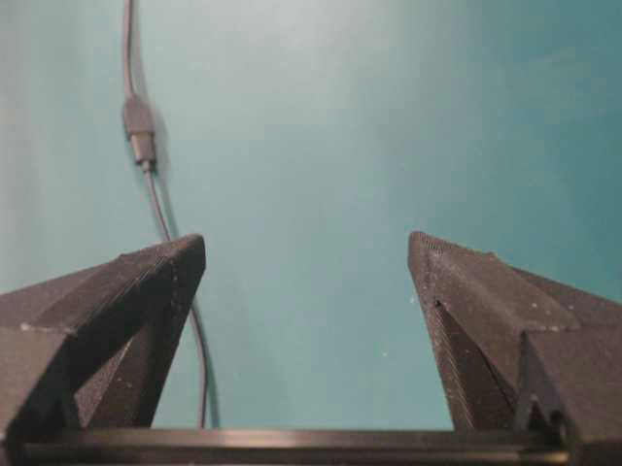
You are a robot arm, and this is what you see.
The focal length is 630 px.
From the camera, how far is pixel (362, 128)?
42.4 cm.
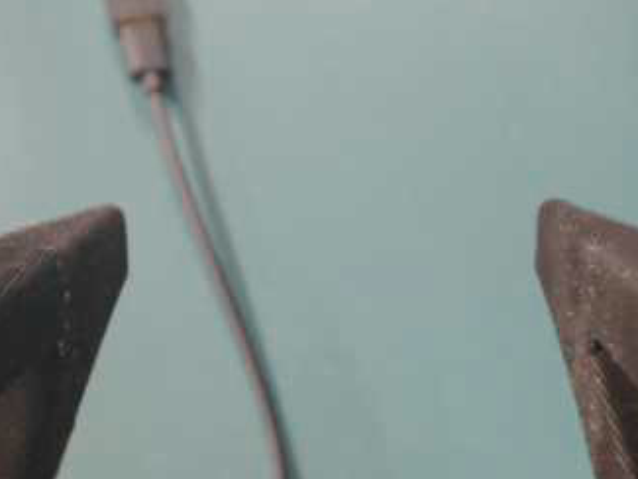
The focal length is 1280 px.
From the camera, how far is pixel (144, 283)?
37.5 cm.
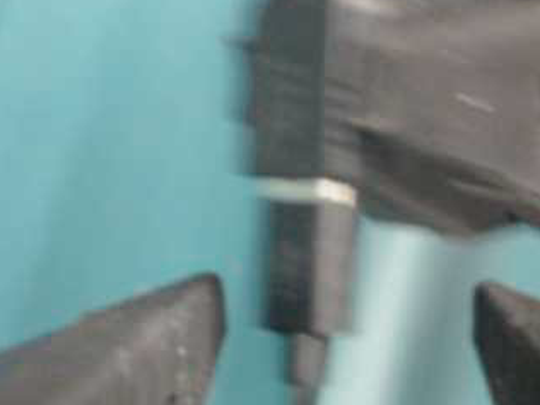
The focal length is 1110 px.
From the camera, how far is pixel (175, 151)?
43.5 cm.
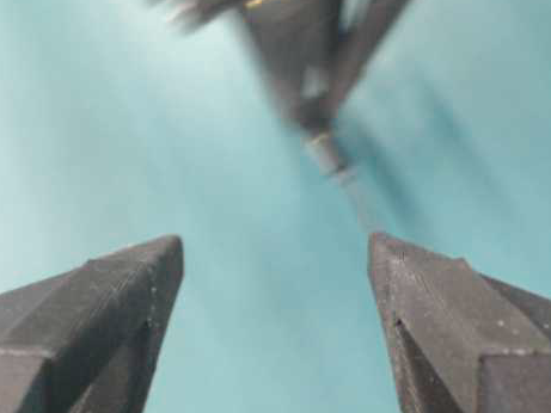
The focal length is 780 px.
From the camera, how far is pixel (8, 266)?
40.0 cm.
